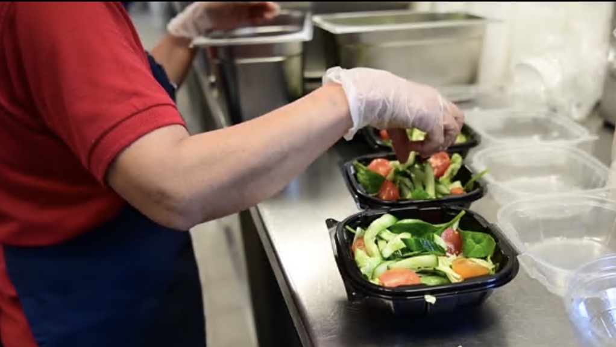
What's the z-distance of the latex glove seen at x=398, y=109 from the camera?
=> Around 106.2 centimetres.
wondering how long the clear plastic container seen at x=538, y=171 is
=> Around 18.1 centimetres.
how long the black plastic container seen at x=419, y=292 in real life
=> Around 17.8 centimetres.
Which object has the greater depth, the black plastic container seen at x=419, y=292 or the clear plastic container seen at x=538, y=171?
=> The clear plastic container.
